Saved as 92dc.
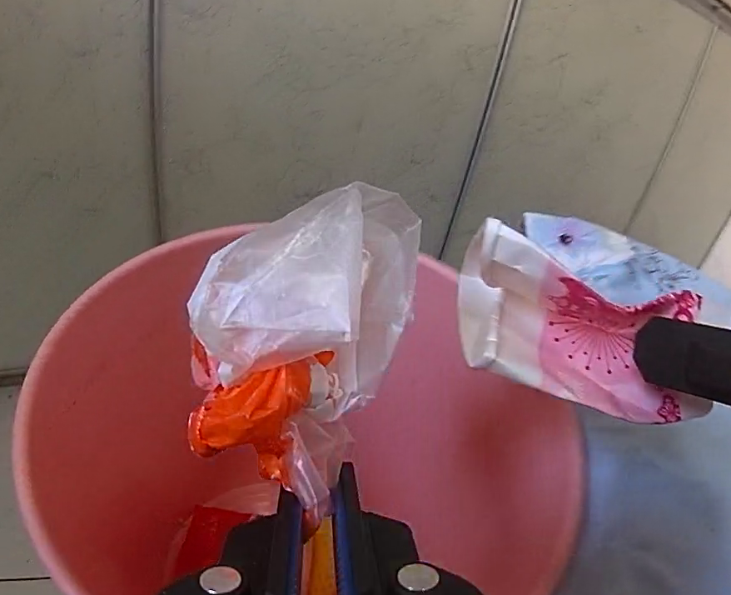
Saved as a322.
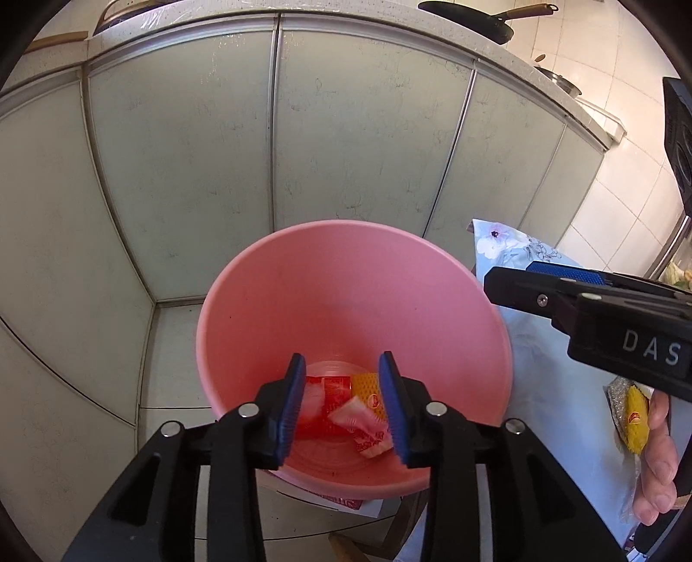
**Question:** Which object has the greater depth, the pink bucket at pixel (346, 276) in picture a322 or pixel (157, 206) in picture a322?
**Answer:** Pixel (157, 206) in picture a322 is further away.

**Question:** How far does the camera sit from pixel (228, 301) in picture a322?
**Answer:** I'd say 7.3 inches.

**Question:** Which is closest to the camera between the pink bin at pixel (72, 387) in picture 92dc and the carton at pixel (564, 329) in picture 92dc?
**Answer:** The carton, by the look of it.

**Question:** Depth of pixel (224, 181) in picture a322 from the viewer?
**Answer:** Somewhere near 18.0 inches.

